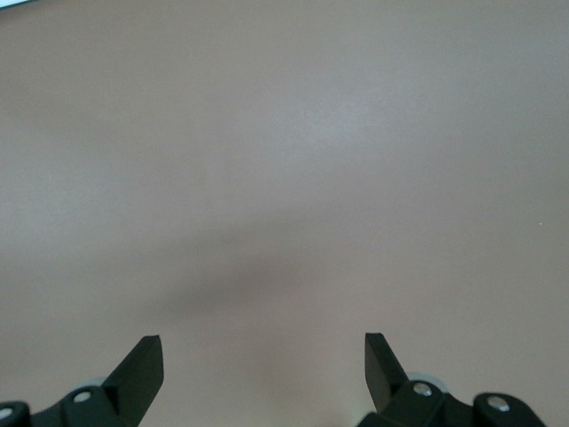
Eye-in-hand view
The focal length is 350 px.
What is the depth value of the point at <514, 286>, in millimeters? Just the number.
631
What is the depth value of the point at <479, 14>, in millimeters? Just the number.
567
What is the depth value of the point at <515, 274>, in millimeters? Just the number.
628
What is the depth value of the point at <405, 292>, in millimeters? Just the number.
640
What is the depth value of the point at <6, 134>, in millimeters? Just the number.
623
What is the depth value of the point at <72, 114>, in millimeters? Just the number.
613
